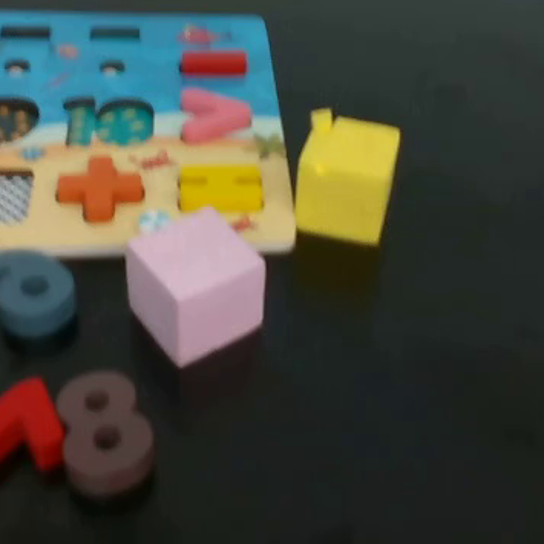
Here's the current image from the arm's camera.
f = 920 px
How wide is the pale pink cube near 196,281 where the fingers would close on it? Give it in centimetres. Round it. Don't use digits.

four centimetres

Which of the pale pink cube near 196,281 or the yellow cube near 348,178 is the shorter distance from the camera?

the pale pink cube

Quick one: is the yellow cube near 348,178 under 2 centimetres wide?

nope

How far is the yellow cube near 348,178 to the pale pink cube near 196,281? Give it in centimetres. Round it. Don't use digits.

eight centimetres

